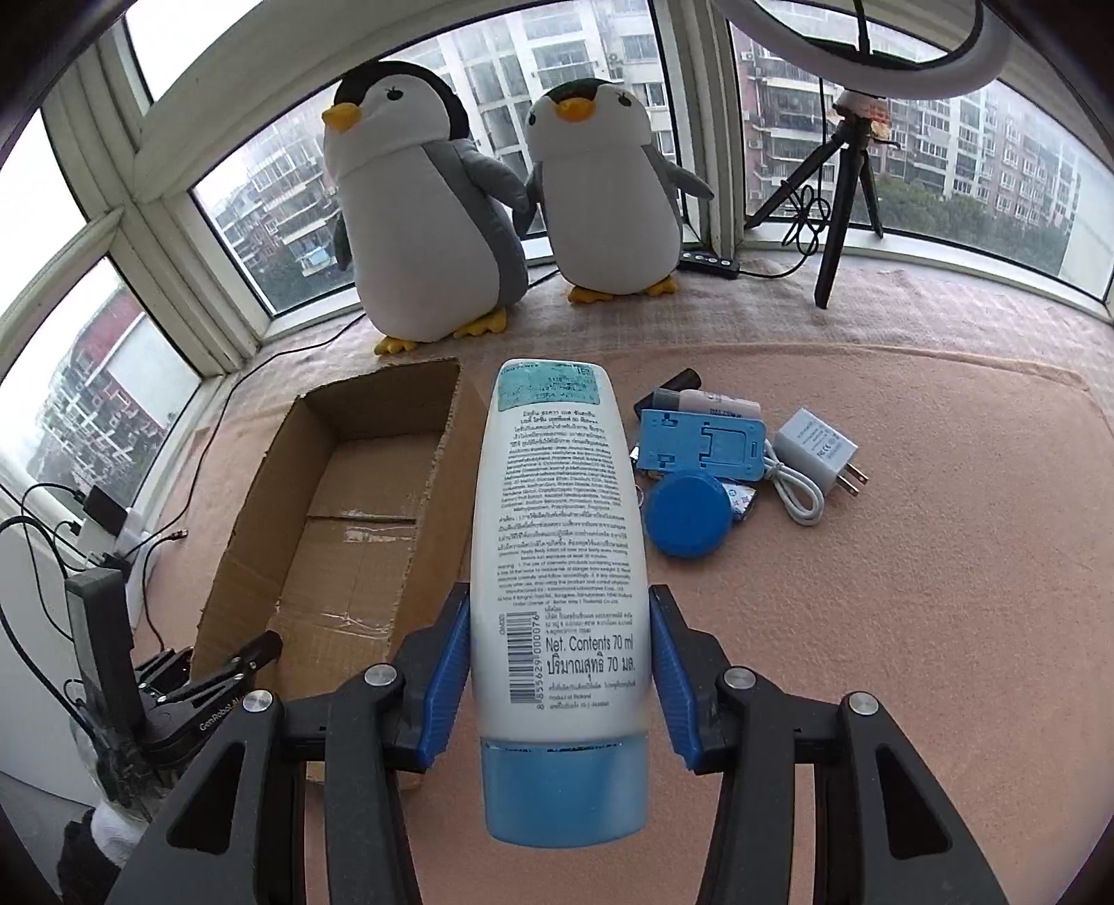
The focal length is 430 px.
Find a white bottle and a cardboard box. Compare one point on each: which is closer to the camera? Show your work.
White bottle: pixel (558, 557), depth ≈ 10.1 cm
Cardboard box: pixel (354, 523), depth ≈ 29.1 cm
Comparison: 10.1 < 29.1
Closer to the camera: white bottle
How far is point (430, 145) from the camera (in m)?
0.266
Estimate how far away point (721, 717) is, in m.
0.070
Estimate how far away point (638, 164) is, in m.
0.273
